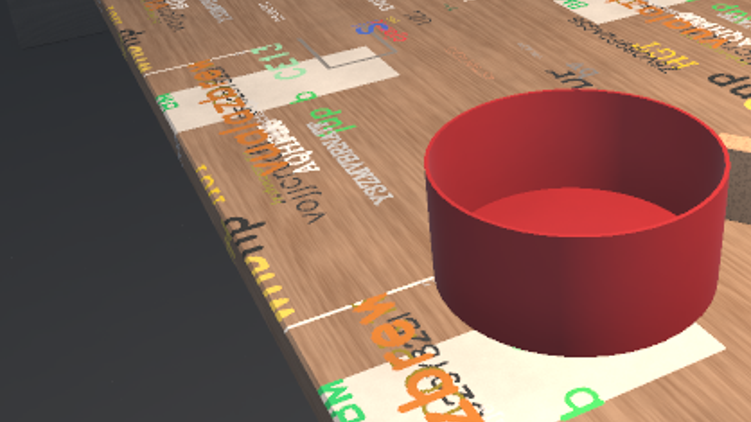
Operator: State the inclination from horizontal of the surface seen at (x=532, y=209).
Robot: 0°
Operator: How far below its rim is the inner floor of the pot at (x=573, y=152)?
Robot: 7 cm
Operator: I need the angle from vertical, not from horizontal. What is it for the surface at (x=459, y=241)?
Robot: 0°
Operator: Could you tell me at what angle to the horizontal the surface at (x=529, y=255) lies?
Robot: 90°
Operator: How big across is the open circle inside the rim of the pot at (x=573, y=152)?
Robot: 15 cm
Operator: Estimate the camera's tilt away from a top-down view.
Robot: 58°
